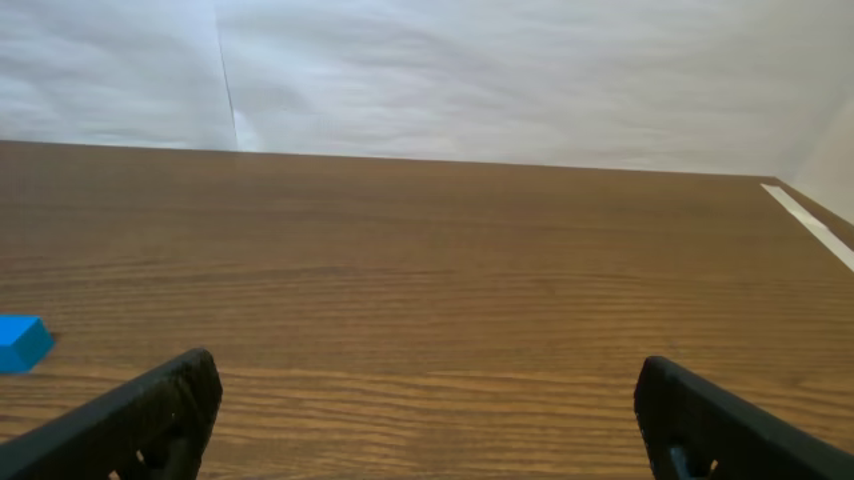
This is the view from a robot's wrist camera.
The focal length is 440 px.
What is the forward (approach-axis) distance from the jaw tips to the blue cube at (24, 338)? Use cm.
roughly 14.3 cm
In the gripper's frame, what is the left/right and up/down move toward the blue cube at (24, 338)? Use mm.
266 mm left, then 115 mm down
